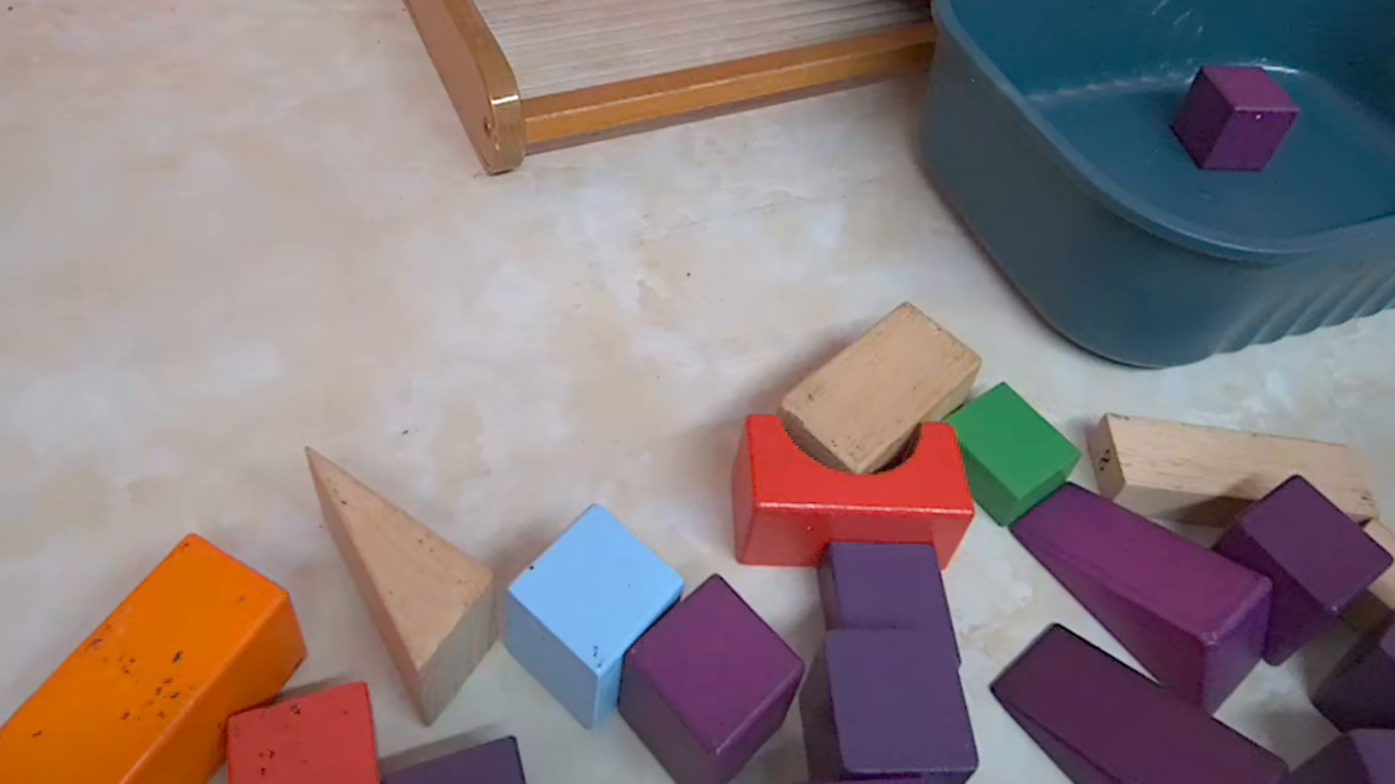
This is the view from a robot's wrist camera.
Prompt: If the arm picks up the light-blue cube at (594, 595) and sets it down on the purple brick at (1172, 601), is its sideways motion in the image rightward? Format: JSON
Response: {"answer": "yes"}

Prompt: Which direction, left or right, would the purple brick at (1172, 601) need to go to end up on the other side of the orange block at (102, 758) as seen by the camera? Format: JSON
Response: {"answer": "left"}

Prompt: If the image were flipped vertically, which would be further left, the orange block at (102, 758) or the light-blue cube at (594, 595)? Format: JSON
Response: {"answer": "the orange block"}

